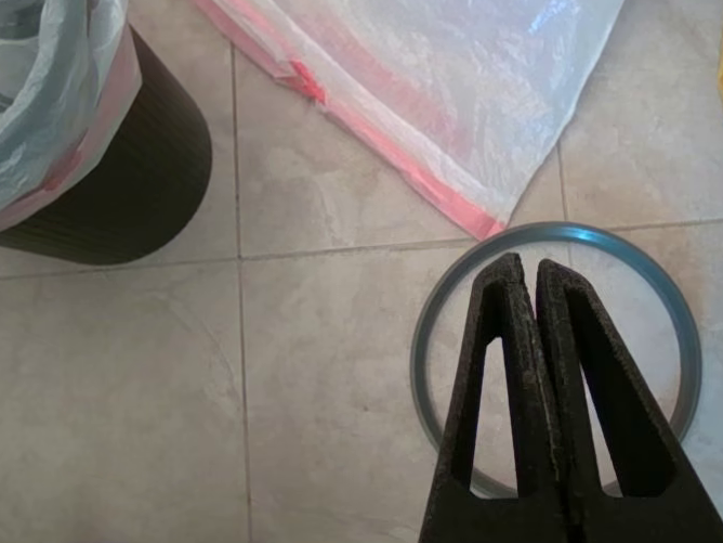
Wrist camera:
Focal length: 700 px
Range to pixel <2, 181> (cm)? Use a full sentence. Pixel <2, 181> appears at a camera distance of 44.3 cm.
How far from the camera would you say pixel <81, 529> is (cm)? Use a full sentence. The range from the camera to pixel <81, 529> is 65.5 cm.
Give an estimate of the distance between pixel <2, 181> and pixel <291, 183>. In cm, please. Use a full sentence. As the crow flies, pixel <2, 181> to pixel <291, 183> is 27.1 cm.
Does pixel <96, 132> fall at a range of less than 26 cm from the camera? Nope.
From where this photo was taken, how far away is pixel <359, 470> (cm)? Use a full sentence. The depth of pixel <359, 470> is 61.5 cm.
Tell me how far into the scene pixel <291, 183> sits, measured from the camera. In cm, please. Use a full sentence. Pixel <291, 183> has a depth from the camera of 67.0 cm.
Pixel <81, 529> is how far from pixel <96, 132> (cm)? Use a full sentence. Pixel <81, 529> lies at a distance from pixel <96, 132> of about 37.9 cm.
Depth to pixel <518, 48>, please. In cm, please. Use a full sentence. Pixel <518, 48> has a depth from the camera of 61.0 cm.
